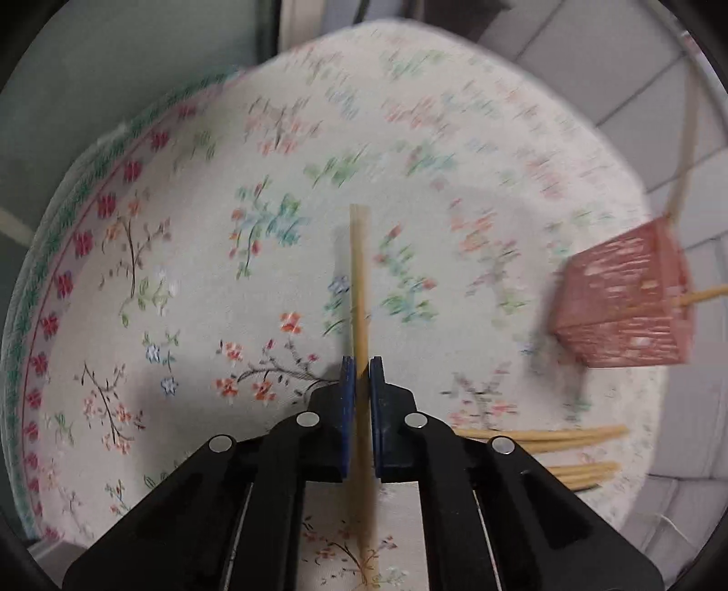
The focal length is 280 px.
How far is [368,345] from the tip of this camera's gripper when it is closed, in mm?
12

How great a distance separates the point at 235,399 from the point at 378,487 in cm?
8.7

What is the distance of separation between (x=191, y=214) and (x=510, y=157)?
0.232 metres

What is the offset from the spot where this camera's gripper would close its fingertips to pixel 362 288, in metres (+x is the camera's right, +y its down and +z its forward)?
(0.000, -0.039, 0.009)

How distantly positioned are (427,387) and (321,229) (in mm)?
101

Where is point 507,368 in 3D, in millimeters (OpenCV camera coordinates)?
(89, 44, 153)

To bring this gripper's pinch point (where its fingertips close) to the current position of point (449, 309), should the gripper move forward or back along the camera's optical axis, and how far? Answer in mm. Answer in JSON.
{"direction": "forward", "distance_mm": 21}

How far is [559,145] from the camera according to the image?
0.206m

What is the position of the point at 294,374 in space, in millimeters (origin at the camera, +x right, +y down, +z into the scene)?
(-33, 37, 128)

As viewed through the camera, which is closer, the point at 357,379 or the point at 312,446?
the point at 312,446

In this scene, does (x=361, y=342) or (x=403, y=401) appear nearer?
(x=403, y=401)

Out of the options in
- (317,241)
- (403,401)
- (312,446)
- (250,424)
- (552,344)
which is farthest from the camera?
(552,344)

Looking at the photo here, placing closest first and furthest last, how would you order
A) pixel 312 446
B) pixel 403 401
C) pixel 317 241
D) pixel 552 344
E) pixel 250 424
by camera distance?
1. pixel 312 446
2. pixel 403 401
3. pixel 250 424
4. pixel 317 241
5. pixel 552 344

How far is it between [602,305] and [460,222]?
0.346 feet

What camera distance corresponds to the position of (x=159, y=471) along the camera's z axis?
0.099 meters

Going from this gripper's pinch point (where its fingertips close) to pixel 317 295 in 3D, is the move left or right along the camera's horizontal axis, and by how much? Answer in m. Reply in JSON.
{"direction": "left", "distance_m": 0.022}

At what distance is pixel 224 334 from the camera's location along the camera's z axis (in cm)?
12.3

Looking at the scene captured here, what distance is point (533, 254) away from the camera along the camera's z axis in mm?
173

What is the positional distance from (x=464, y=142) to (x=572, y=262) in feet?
0.405

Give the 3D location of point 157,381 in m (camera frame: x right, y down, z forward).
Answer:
(-0.105, 0.043, 0.110)

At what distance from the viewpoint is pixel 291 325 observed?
13.2 cm

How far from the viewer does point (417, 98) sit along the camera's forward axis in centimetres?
18.2

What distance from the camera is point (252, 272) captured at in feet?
0.434

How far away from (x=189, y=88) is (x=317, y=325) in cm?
21.3

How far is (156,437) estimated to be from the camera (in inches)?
4.05

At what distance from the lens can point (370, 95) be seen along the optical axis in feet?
0.569
